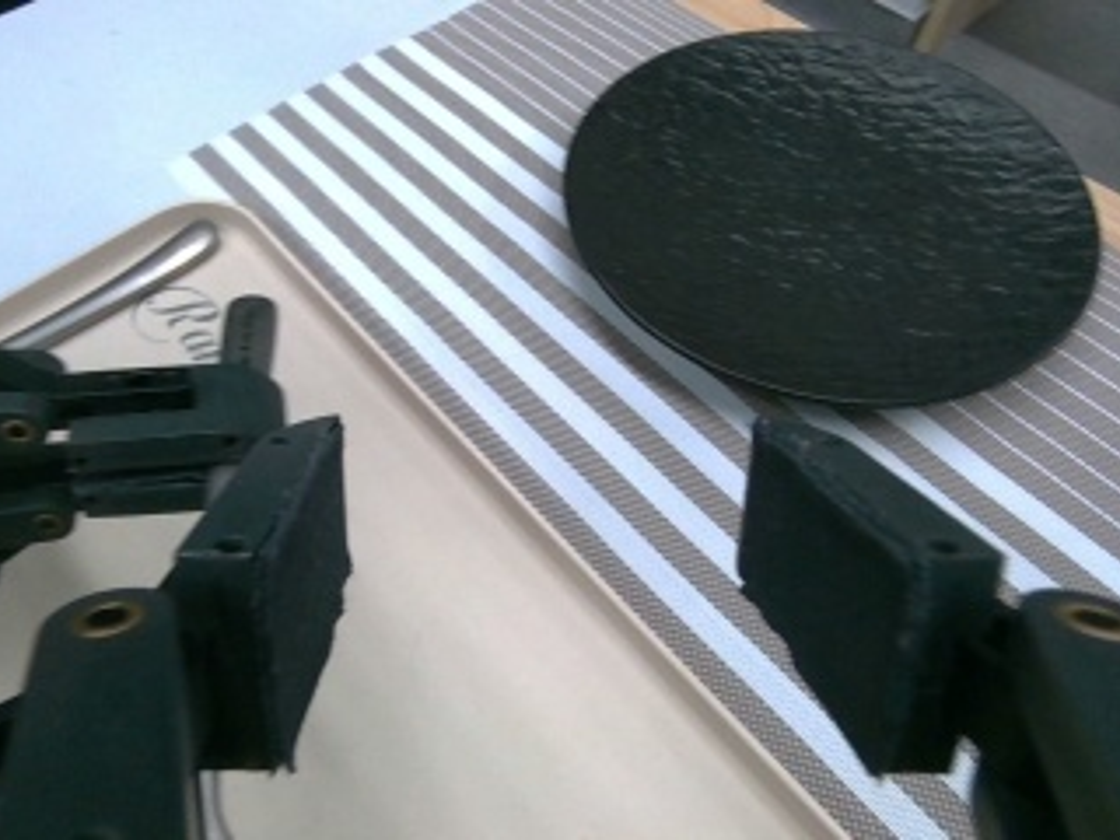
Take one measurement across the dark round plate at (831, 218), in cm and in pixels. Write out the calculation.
Actual size ≈ 20.1 cm
Edges: (573, 152), (1092, 282)
Size in pixels = √((1092 - 573)² + (282 - 152)²) = 535 px
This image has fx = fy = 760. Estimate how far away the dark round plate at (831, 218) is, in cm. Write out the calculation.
Depth = focal length · actual size / size in pixels = 760 · 20.1 / 535 = 28.6 cm
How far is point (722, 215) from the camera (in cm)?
32.0
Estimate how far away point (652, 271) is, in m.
0.299
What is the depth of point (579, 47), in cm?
39.5
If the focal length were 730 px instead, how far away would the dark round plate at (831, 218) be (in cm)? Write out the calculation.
Depth = focal length · actual size / size in pixels = 730 · 20.1 / 535 = 27.4 cm
